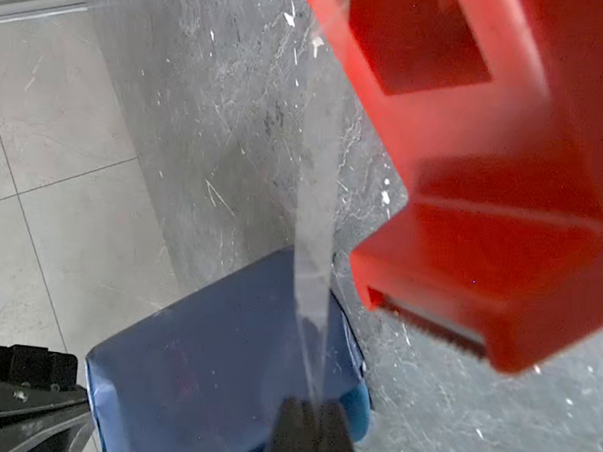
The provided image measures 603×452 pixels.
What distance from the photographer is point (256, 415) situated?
0.261 meters

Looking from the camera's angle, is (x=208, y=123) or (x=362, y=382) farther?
(x=208, y=123)

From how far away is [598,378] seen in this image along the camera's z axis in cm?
15.0

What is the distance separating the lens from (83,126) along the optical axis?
811 mm

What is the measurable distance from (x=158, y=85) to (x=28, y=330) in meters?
0.469

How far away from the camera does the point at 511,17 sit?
0.220 ft

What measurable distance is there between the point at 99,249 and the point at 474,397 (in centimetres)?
72.5

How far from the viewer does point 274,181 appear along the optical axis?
31.1 cm

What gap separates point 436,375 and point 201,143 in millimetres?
286

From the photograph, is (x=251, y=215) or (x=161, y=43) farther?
(x=161, y=43)

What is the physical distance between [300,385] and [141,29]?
0.385 metres

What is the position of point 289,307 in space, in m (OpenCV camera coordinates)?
(-0.007, 0.041, 0.282)

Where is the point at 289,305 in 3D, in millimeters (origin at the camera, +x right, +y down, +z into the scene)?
(-7, 40, 283)

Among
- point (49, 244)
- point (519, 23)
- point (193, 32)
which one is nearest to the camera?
point (519, 23)

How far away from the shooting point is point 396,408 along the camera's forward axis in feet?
0.893

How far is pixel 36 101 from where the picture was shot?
0.786m

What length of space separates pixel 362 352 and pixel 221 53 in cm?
19.9

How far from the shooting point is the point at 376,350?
268mm

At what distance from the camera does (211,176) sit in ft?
1.428

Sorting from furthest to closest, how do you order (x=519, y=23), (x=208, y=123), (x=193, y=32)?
(x=208, y=123)
(x=193, y=32)
(x=519, y=23)

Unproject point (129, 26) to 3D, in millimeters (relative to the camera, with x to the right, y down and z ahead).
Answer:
(-197, -215, 531)

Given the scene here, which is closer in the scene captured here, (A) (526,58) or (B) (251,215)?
(A) (526,58)

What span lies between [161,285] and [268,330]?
61.0cm
